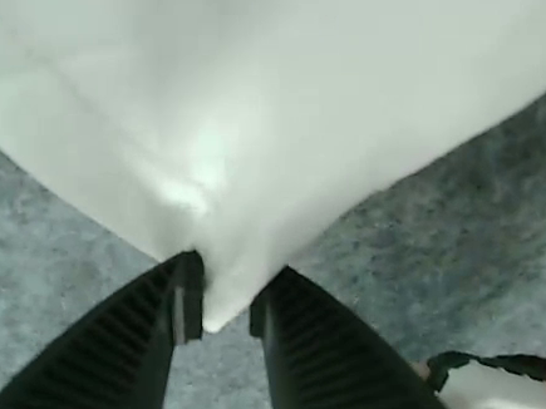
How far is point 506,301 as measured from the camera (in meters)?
0.19

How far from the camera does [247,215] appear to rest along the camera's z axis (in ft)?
0.40

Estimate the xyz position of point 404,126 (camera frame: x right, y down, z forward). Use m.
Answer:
(0.028, -0.017, 0.123)

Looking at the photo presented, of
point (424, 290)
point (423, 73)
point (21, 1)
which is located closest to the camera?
point (21, 1)

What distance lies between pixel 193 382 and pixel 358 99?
0.317ft

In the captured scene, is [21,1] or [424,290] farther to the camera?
[424,290]

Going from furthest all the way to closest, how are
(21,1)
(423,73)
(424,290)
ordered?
(424,290) > (423,73) > (21,1)

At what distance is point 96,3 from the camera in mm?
88

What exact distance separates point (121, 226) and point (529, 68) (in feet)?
0.30

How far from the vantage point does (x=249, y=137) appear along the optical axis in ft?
0.37

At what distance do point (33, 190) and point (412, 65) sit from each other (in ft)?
0.26

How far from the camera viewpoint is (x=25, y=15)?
0.283 ft

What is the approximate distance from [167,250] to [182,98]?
0.118 ft

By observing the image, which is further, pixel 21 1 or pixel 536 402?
pixel 536 402

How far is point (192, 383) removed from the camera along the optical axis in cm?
16.6

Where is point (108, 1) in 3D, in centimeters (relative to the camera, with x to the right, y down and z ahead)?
(-2.6, -3.2, 8.8)

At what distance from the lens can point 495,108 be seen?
126 millimetres

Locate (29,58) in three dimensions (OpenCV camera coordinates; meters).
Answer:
(-0.040, -0.024, 0.091)

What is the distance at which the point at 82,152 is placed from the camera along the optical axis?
4.16 inches

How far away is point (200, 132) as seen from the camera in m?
0.11

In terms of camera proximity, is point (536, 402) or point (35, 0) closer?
point (35, 0)

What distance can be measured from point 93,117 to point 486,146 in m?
0.09

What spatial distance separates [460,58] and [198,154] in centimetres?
5.5
